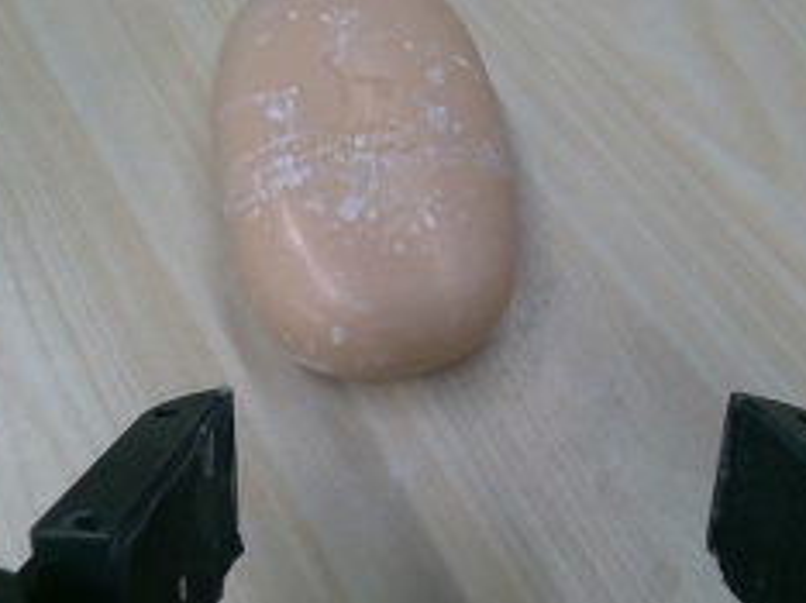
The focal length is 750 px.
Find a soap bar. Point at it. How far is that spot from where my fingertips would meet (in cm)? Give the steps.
Where the fingertips would meet: at (460, 439), depth ≈ 11.2 cm
Soap bar: at (363, 167), depth ≈ 13.7 cm
Ahead = object depth - fingertip depth = 13.7 - 11.2 = 2.5 cm
Right of the fingertips ≈ -1.6 cm
Down from the fingertips ≈ -4.8 cm
Straight-line distance = √(ahead² + right² + down²) = √(2.5² + (-1.6)² + (-4.8)²) = 5.6 cm
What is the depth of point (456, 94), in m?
0.14
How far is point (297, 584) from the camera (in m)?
0.14
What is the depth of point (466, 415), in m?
0.15
